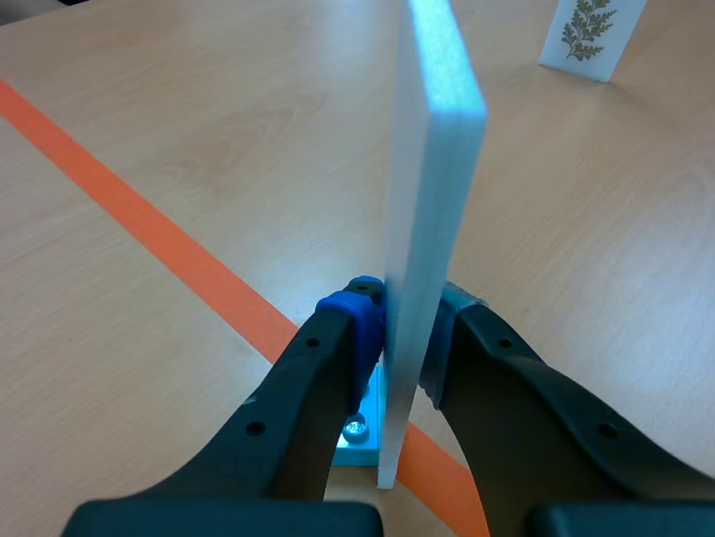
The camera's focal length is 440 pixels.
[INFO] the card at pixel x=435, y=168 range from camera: 6.4 centimetres
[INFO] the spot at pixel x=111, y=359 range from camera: 18.4 centimetres
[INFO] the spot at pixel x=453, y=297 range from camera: 11.9 centimetres
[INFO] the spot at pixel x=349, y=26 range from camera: 39.2 centimetres
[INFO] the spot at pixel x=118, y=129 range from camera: 28.8 centimetres
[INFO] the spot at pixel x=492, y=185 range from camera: 25.9 centimetres
